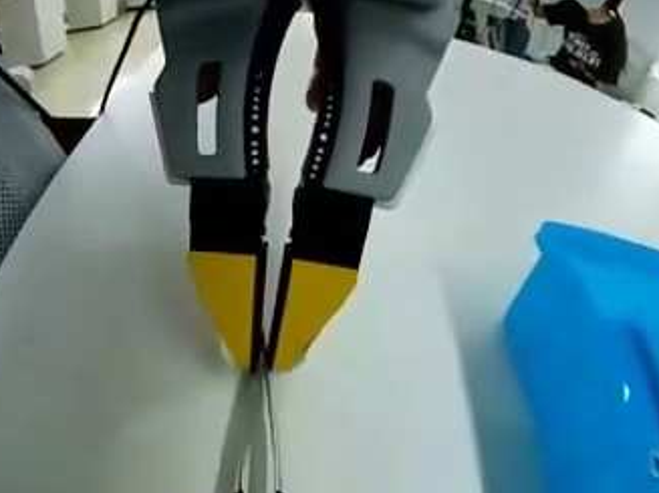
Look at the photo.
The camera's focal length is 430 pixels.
In this picture, how far from the camera is the point at 269,288? Answer in meters. Answer in JSON.

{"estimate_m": 0.183}

In this picture, how far from the camera is the point at 569,155? Answer in meters. Answer in JSON.

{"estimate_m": 0.370}

In this picture, how far from the camera is the point at 5,345? Answer in meters. Answer in JSON.

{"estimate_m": 0.135}

In this picture, how far from the camera is the point at 575,339? Answer in meters. Answer in JSON.

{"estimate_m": 0.139}

